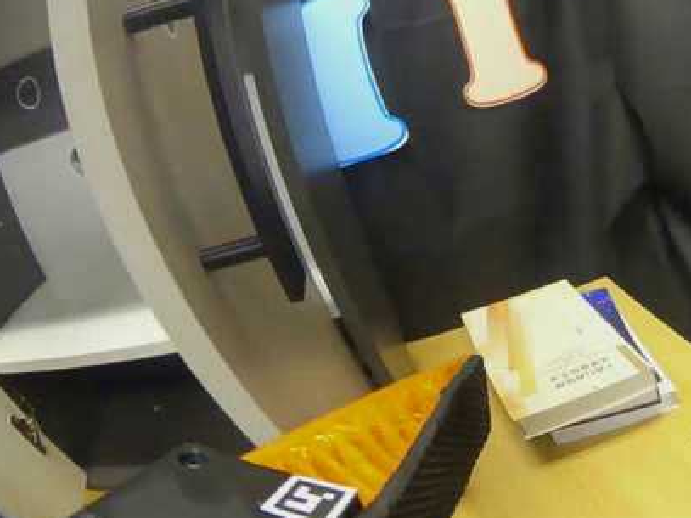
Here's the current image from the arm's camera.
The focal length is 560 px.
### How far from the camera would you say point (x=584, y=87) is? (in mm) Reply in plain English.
1041 millimeters, roughly.

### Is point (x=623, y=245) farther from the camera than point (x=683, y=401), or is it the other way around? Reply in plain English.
Farther: point (x=623, y=245)

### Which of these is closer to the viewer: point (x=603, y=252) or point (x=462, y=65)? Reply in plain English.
Point (x=462, y=65).

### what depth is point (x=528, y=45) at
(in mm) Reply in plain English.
Close to 997 millimeters.

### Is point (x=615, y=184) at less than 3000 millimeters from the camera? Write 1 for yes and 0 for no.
1

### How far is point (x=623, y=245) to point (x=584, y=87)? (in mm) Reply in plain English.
That's roughly 445 millimeters.

